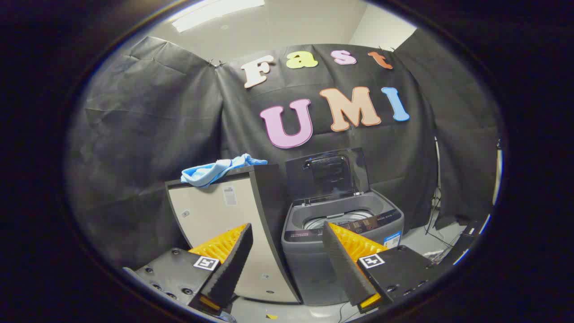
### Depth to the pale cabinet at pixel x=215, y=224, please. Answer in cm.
34.4

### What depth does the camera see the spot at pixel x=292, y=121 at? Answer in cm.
94.5

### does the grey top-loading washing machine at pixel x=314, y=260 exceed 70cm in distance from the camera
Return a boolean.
false

